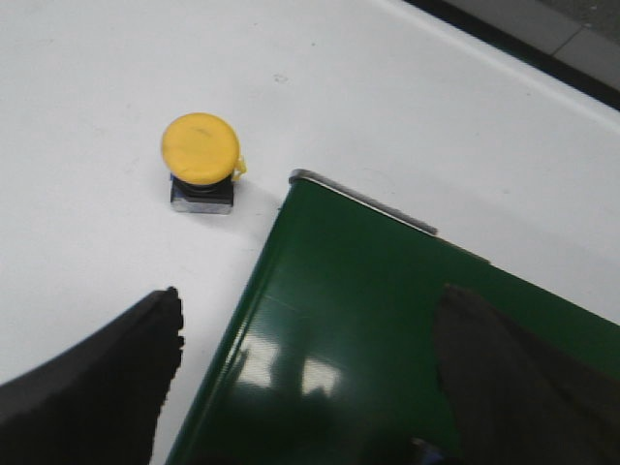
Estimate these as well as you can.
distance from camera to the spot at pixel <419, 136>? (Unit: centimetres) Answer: 34.8 cm
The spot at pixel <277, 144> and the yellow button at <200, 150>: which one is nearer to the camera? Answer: The yellow button at <200, 150>
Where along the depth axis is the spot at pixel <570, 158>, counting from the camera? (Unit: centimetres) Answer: 36.8 cm
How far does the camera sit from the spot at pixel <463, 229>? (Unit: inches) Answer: 13.0 in
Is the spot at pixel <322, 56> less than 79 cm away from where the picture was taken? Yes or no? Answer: Yes
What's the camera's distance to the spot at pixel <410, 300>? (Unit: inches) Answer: 9.3 in
